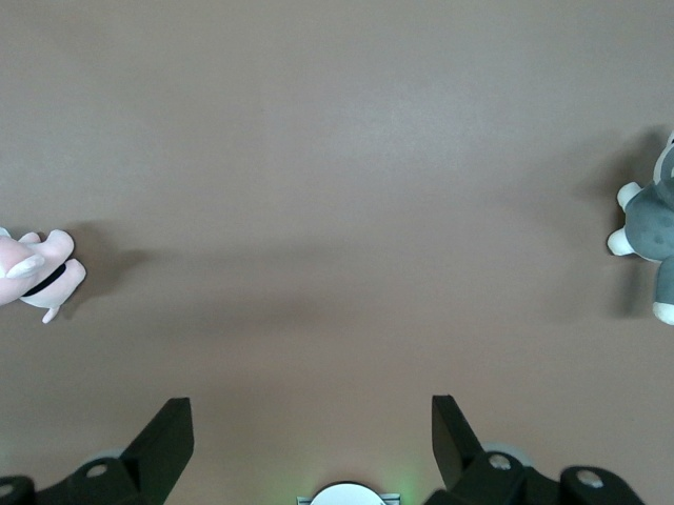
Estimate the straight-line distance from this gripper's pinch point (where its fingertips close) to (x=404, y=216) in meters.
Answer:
0.498

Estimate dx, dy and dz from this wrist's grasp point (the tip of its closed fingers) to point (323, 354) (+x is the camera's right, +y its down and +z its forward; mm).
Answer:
(-15, 107, 515)

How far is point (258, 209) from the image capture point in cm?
63.9

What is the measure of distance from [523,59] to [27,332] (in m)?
0.905

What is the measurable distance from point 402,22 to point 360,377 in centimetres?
55.4

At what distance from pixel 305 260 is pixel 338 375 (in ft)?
0.666

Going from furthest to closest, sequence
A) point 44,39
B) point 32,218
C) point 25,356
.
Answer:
point 25,356
point 32,218
point 44,39

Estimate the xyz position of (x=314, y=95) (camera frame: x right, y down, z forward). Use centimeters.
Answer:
(-3.8, -23.7, 60.6)

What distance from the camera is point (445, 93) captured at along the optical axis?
1.970 ft

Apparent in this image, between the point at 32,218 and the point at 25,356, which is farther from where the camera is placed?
the point at 25,356

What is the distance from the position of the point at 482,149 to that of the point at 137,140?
1.734ft

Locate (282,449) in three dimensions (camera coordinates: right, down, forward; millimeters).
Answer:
(-100, 344, 713)

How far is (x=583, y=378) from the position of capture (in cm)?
67.4

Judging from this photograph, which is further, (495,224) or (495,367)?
(495,367)

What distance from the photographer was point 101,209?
2.114 feet

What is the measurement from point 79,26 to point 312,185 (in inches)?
16.33

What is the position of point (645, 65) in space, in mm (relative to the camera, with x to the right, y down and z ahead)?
(443, -273, 585)

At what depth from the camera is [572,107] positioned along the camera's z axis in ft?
1.964

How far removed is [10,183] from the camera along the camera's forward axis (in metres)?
0.640

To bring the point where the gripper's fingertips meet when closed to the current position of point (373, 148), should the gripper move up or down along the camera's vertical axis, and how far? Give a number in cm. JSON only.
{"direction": "up", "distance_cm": 22.0}

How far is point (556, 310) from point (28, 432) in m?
0.932

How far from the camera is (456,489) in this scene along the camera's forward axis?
92 mm

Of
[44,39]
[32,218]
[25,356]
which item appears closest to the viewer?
[44,39]

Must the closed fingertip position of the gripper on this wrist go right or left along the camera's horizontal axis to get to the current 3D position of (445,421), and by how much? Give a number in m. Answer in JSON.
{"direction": "right", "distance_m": 0.044}

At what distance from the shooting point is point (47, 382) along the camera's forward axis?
2.295 feet

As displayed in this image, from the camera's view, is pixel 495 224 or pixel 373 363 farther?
pixel 373 363

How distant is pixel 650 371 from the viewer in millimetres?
669
